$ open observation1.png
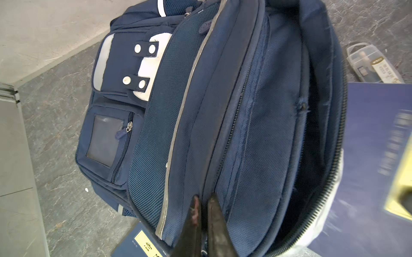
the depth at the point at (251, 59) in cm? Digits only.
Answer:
9.7
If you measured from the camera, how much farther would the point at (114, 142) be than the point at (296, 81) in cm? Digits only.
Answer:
19.7
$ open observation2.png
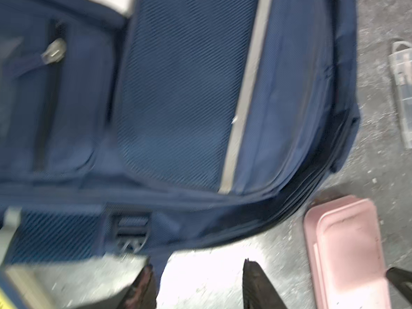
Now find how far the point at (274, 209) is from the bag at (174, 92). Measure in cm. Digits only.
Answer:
14.7
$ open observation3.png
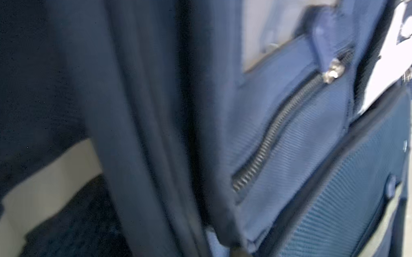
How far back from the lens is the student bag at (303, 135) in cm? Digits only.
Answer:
10.8
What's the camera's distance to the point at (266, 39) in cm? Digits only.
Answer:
8.5
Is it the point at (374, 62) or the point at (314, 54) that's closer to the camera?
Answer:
point at (314, 54)
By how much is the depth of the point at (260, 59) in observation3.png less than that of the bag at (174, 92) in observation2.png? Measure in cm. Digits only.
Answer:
11.3
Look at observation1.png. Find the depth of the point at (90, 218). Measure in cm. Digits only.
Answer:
35.1
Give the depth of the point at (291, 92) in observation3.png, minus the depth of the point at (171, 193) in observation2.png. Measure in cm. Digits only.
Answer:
-10.8
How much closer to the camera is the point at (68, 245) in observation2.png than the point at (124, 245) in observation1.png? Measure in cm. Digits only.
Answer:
13.4
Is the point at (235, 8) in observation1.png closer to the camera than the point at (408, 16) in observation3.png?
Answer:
Yes
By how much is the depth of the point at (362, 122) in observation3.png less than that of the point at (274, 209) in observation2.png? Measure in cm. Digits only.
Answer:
9.3
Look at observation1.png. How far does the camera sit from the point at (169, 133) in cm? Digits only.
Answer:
16.0
